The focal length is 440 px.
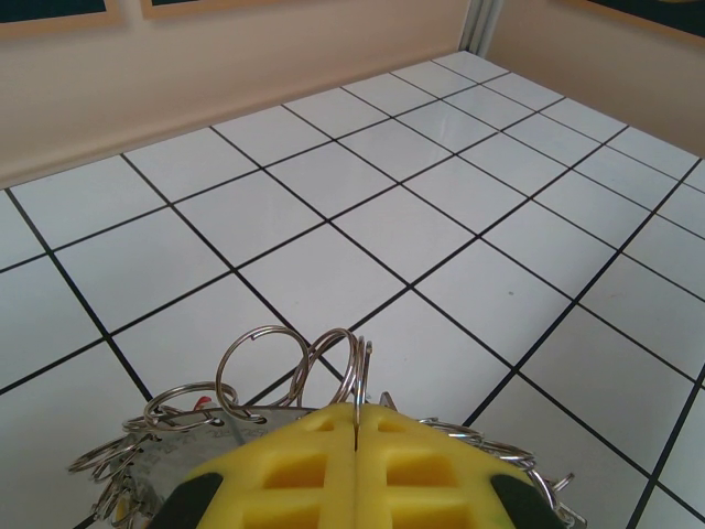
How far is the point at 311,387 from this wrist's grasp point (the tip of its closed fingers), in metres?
0.196

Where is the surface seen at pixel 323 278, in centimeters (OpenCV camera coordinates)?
(-2.2, 0.9, 34.9)

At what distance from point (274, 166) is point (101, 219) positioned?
0.550 feet

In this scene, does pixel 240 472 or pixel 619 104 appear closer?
pixel 240 472

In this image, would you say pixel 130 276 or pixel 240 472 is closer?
pixel 240 472

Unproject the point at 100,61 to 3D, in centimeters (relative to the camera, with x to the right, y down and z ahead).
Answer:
(-23.7, -19.5, 40.9)

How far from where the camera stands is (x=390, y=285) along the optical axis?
35.2cm

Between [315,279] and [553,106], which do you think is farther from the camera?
[553,106]

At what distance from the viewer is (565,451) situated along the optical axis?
272 mm

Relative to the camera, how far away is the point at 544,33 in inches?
28.48

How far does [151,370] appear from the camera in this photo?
277 mm

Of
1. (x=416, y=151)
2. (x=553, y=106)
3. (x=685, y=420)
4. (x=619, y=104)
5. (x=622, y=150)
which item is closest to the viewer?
(x=685, y=420)

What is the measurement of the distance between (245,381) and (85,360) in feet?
0.337

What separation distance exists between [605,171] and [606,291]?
217 mm

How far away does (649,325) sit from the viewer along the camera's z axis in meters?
0.355

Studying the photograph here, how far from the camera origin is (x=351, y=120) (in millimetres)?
532

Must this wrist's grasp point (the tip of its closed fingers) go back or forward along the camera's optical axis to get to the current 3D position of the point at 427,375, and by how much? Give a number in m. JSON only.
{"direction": "forward", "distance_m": 0.205}

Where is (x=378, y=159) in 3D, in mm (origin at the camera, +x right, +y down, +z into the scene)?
(31, -118, 480)

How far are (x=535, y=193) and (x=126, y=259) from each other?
0.405 metres

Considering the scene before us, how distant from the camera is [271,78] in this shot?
0.555 m

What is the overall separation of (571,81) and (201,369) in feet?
2.438

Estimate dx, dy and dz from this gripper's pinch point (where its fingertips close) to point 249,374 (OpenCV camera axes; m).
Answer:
(-0.067, 0.036, 0.190)

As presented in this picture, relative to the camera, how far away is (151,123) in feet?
1.558

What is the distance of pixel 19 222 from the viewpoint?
0.352 meters

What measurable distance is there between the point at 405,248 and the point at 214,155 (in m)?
0.222

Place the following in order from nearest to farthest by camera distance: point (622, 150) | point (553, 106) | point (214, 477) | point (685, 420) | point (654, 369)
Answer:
point (214, 477) < point (685, 420) < point (654, 369) < point (622, 150) < point (553, 106)

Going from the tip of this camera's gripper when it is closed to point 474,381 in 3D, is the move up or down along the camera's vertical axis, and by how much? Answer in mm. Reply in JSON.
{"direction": "down", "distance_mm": 45}
